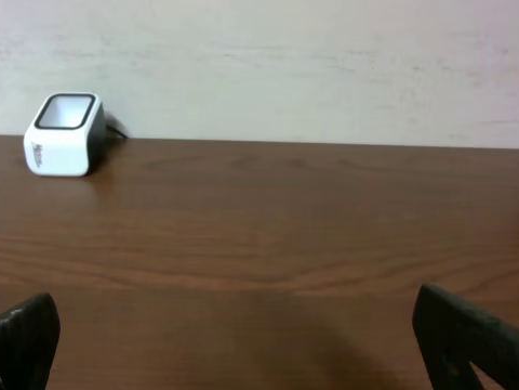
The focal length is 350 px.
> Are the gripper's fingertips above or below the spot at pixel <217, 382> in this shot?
above
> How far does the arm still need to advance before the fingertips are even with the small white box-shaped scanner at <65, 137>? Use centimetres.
38.1 cm
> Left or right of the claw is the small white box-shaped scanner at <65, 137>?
left
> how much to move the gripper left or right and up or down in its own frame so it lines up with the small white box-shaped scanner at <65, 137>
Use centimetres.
left by 22.0 cm, then down by 5.4 cm
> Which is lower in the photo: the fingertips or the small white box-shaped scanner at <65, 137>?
the fingertips
